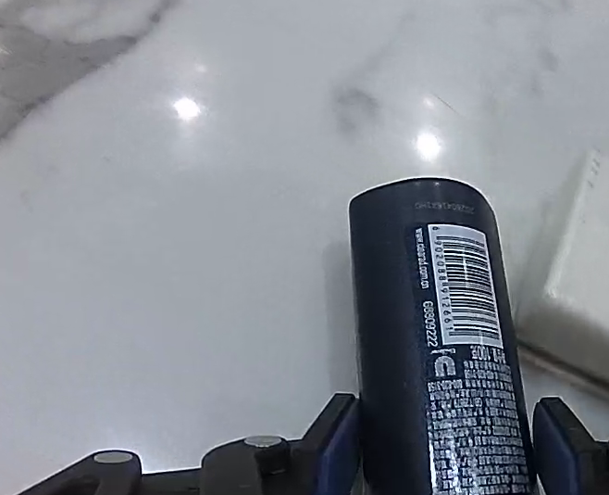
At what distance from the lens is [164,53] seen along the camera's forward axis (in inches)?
9.04

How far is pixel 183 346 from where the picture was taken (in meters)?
0.18

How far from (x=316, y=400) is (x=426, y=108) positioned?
0.11m

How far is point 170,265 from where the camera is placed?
7.54 inches

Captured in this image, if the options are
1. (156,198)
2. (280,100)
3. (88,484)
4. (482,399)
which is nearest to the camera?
(88,484)

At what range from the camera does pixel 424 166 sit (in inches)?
8.43

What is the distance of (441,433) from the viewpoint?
0.13 meters

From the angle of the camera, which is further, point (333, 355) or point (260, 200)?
point (260, 200)

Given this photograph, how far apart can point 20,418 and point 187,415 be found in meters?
0.05

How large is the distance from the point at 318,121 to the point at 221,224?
4.8 cm

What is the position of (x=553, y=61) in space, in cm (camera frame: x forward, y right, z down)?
(24.4, 9.3, -7.2)

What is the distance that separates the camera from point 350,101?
0.23m

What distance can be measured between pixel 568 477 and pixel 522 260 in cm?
10.0

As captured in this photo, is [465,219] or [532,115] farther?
[532,115]

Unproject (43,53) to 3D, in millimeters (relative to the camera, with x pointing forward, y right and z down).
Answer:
(227, -95, -67)

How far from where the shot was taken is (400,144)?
0.715 ft

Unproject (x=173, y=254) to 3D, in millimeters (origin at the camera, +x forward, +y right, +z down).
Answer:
(193, -37, 2)

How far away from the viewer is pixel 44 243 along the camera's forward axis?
0.19 m

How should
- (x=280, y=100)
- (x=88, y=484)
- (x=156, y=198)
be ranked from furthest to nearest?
(x=280, y=100)
(x=156, y=198)
(x=88, y=484)

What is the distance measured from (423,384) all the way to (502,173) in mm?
103

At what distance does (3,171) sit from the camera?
0.20m

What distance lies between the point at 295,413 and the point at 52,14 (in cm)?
17.0

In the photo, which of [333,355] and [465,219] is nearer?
[465,219]
